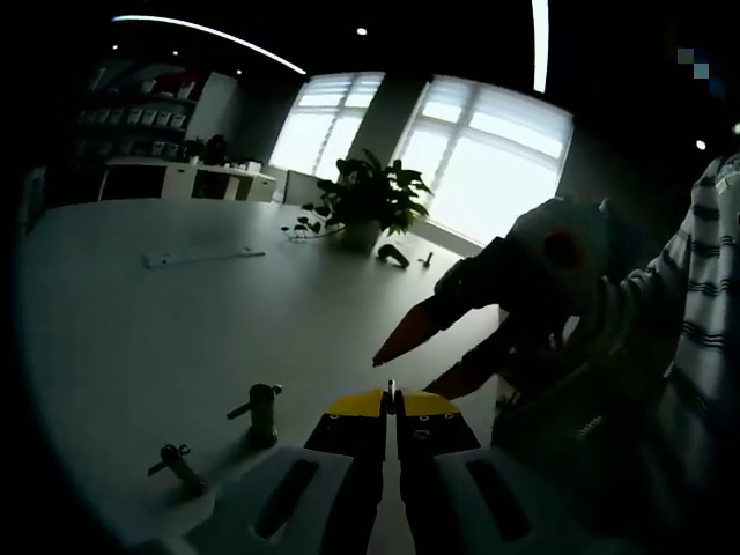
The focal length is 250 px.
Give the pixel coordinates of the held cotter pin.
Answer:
(392,390)

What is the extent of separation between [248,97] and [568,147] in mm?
5682

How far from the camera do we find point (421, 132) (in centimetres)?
238.4

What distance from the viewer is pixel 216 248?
1.483ft

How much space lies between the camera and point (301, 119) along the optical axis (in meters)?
3.162

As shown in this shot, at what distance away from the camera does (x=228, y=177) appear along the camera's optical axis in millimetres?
2737

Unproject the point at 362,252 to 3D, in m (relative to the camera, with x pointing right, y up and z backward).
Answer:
(-0.089, 0.109, -0.878)

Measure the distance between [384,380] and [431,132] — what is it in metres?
2.764

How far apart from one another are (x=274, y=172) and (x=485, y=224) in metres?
3.347

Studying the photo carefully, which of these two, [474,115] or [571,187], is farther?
[474,115]

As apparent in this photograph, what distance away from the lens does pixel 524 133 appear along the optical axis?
1903 millimetres

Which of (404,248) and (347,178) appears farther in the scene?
(404,248)

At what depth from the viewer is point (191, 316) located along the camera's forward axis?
0.250 metres

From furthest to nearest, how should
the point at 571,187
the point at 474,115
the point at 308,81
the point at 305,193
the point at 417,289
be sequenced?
the point at 308,81
the point at 474,115
the point at 571,187
the point at 305,193
the point at 417,289

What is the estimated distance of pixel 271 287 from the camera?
41.1 cm

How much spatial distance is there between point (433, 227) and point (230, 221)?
6.935ft

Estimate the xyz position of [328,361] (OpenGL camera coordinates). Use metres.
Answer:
(-0.076, -0.103, -0.303)

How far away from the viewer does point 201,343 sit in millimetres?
223
